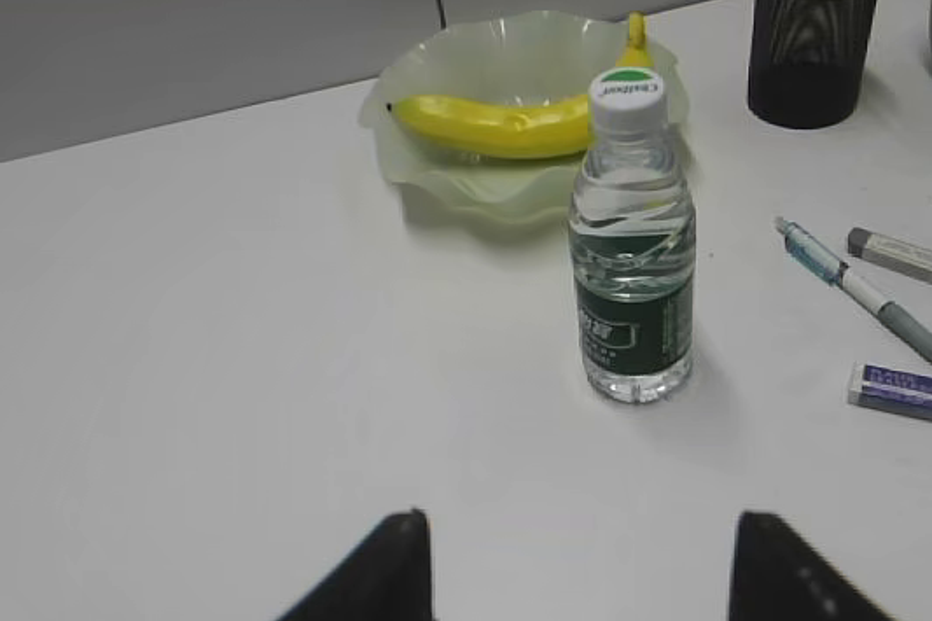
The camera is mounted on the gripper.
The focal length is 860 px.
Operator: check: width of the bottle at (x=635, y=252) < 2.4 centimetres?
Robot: no
